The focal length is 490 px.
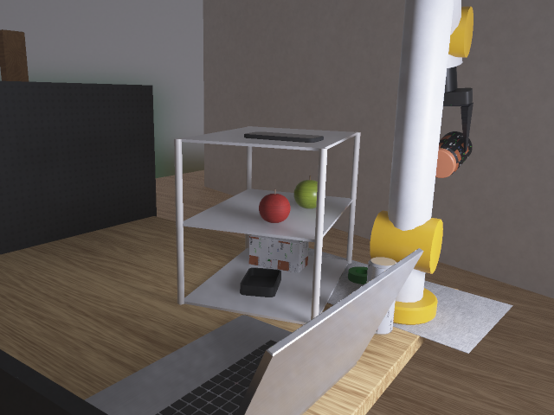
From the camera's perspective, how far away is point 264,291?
40.03 inches

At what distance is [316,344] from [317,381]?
0.14 m

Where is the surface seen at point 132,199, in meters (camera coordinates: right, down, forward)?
(-0.461, -0.026, 1.563)

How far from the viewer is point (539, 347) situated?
2.44 metres

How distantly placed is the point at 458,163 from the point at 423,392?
1264 millimetres

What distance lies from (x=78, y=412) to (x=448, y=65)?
97.7cm

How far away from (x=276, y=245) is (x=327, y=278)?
0.14m

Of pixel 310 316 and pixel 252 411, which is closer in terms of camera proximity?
pixel 252 411

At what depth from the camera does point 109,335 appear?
857mm

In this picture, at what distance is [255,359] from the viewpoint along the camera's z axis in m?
0.77

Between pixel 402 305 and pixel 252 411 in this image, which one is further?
pixel 402 305

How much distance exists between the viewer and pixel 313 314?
0.90 meters

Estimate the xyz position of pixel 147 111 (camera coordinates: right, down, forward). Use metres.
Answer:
(-0.412, -0.308, 1.556)

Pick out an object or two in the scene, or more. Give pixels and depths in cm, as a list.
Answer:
- box (278,253): 116.8 cm
- tray (260,280): 109.9 cm
- laptop (281,372): 46.2 cm

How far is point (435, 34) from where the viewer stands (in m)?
0.82

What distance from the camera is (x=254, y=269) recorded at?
1124 mm

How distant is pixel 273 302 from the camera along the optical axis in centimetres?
99.7

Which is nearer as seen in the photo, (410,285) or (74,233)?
(410,285)
